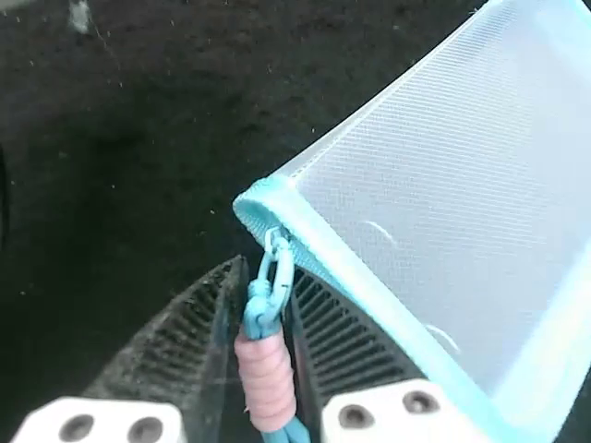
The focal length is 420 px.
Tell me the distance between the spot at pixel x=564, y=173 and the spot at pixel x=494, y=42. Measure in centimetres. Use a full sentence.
Going straight from the spot at pixel x=564, y=173 to the spot at pixel x=494, y=42 covers 8.5 centimetres.

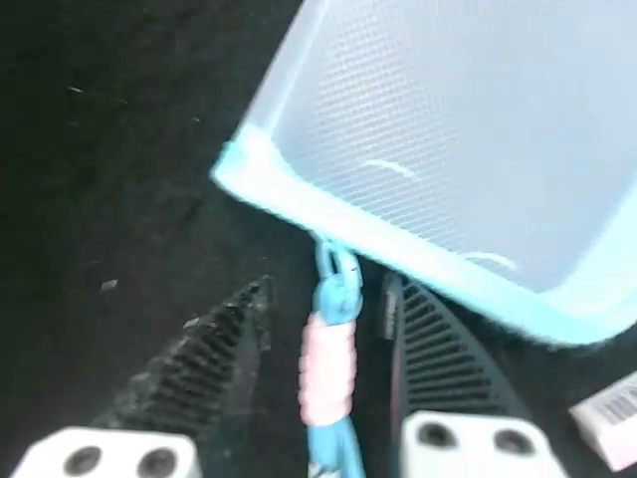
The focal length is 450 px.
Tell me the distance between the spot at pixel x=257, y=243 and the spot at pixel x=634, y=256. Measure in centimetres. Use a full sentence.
Going straight from the spot at pixel x=257, y=243 to the spot at pixel x=634, y=256 covers 12.6 centimetres.

